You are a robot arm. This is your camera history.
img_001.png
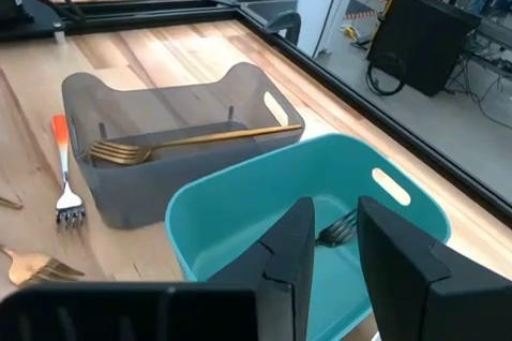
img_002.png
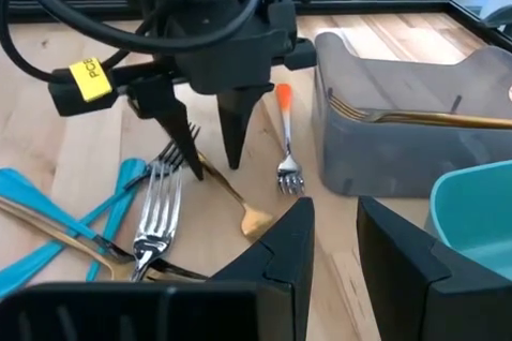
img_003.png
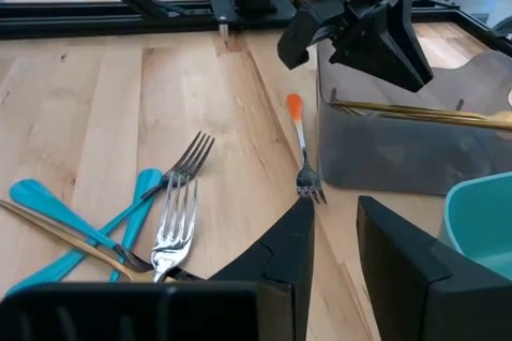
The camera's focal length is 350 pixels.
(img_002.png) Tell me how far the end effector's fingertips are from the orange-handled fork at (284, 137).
22.8 cm
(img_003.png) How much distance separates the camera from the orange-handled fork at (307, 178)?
30.5 cm
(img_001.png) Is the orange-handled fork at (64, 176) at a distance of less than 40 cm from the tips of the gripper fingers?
Yep
